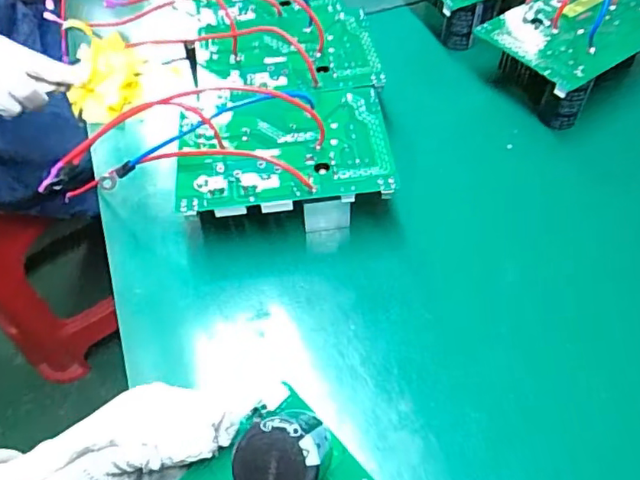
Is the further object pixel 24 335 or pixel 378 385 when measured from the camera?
pixel 24 335

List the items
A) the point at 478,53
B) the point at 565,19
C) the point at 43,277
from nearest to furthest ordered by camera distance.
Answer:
the point at 565,19 < the point at 478,53 < the point at 43,277

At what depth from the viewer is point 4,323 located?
1.025 meters

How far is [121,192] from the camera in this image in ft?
1.470

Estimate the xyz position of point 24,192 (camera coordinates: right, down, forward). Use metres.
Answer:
(-0.389, -0.063, 0.720)

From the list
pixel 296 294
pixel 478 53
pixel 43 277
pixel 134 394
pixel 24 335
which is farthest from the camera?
pixel 43 277

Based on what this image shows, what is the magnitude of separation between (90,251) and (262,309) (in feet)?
3.266

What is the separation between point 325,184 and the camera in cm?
38.9

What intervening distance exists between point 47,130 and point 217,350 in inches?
18.64

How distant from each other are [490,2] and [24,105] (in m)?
0.453

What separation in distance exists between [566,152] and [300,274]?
0.264 meters

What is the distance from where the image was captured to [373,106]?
0.439 metres

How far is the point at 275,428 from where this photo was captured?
8.45 inches

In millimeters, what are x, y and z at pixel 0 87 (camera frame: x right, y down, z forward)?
(-290, -138, 495)

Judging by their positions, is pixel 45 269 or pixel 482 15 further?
pixel 45 269

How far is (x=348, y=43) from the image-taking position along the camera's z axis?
1.604ft

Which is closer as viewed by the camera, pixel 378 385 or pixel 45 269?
pixel 378 385

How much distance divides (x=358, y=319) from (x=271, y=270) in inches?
3.03

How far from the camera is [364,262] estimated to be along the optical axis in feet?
1.373

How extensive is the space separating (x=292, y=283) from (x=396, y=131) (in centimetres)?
20.0

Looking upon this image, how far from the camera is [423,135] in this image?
51.7cm

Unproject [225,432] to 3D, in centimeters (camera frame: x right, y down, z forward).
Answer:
(-4.5, 9.1, 25.9)

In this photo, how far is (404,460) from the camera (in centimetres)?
32.7
